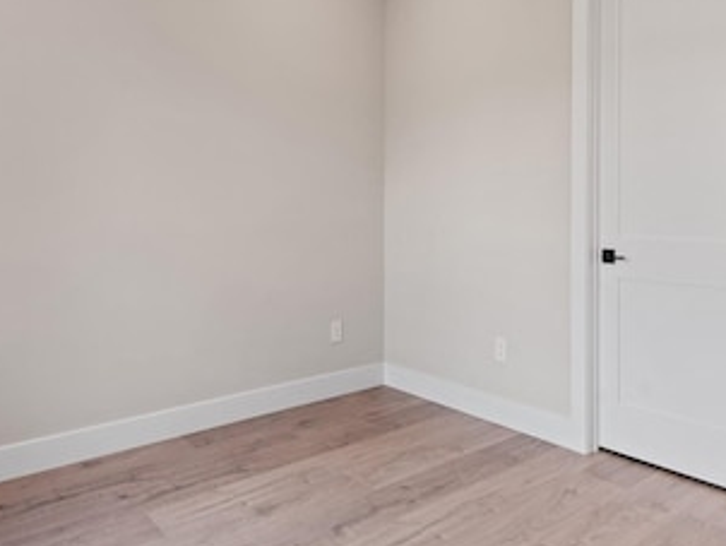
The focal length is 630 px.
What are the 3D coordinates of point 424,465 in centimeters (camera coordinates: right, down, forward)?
(27, 82, 282)

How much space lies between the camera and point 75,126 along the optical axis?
105 inches

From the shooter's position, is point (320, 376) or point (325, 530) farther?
point (320, 376)

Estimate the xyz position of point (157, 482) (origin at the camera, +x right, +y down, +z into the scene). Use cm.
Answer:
(-84, 84, 267)

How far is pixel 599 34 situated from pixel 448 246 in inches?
53.4

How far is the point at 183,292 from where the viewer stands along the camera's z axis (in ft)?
10.1

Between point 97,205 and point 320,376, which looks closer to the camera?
point 97,205

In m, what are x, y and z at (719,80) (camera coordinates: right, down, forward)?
(1.38, -0.76, 2.35)

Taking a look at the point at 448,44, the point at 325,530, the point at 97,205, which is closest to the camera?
the point at 325,530

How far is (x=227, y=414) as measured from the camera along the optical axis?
3287mm

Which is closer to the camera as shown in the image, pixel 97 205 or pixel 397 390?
pixel 97 205

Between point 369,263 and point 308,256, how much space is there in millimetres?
461

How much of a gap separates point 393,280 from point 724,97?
2.10 m

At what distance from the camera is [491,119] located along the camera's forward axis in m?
3.21

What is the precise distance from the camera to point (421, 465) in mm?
2821

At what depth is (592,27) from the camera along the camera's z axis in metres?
2.71

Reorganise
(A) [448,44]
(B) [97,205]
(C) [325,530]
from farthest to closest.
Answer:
(A) [448,44]
(B) [97,205]
(C) [325,530]

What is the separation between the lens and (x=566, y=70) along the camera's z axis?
283 cm

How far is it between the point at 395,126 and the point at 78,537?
265 cm

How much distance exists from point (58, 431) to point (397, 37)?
9.10 feet

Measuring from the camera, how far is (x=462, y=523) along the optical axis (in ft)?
7.69

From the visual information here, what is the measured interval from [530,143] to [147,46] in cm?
189

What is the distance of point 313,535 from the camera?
2.27 meters
